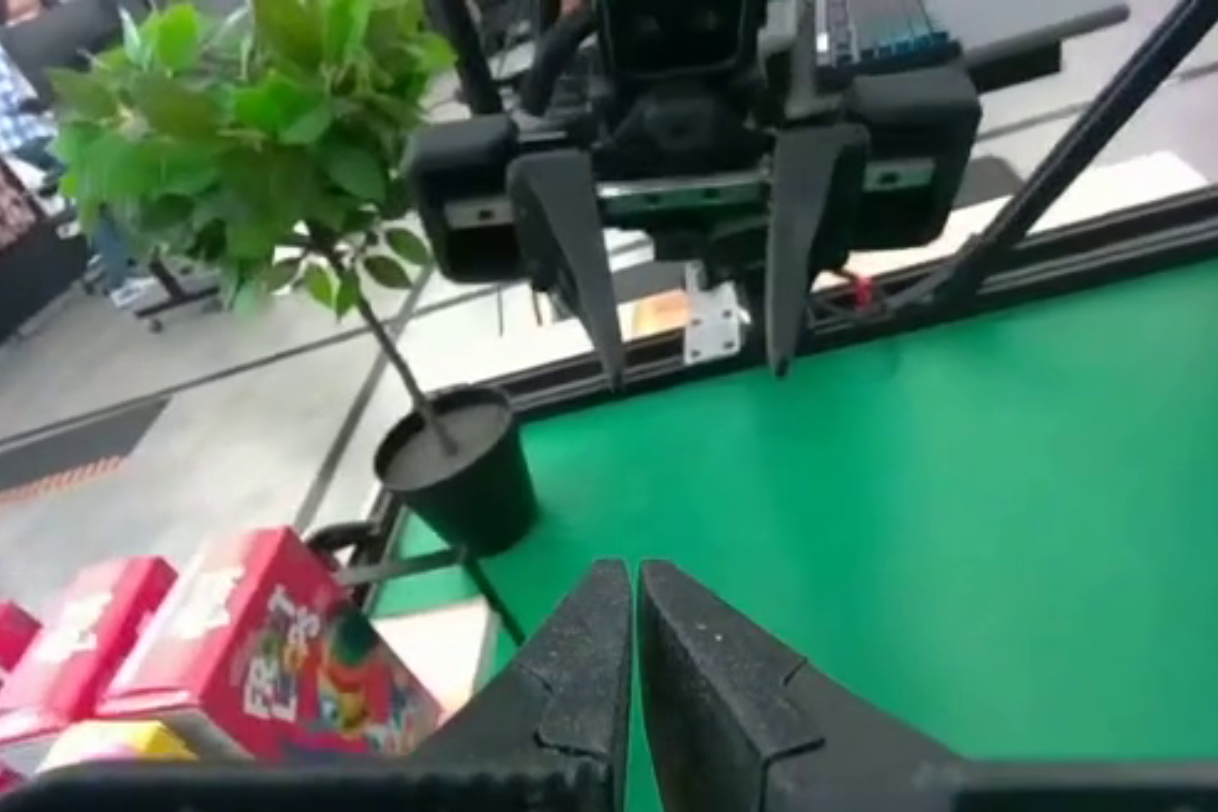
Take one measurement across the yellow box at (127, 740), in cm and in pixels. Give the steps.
Actual size ~ 3.6 cm
Edges: (53, 747), (177, 737)
Size in pixels = sqrt((177 - 53)**2 + (747 - 737)**2) = 124 px
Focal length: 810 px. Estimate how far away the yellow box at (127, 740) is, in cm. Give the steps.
Distance from the camera = focal length * actual size / size in pixels = 810 * 3.6 / 124 = 23.5 cm
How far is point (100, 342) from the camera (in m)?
4.666
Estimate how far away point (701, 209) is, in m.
0.289
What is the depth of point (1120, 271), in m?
0.618
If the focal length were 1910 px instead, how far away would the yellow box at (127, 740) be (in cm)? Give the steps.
Distance from the camera = focal length * actual size / size in pixels = 1910 * 3.6 / 124 = 55.5 cm
